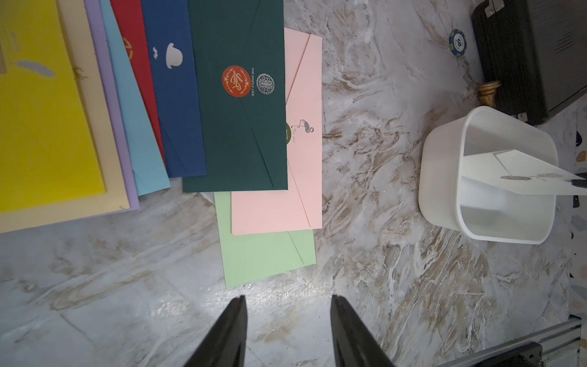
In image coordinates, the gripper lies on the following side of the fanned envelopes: right.
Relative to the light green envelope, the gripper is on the right.
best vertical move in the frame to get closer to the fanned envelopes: up
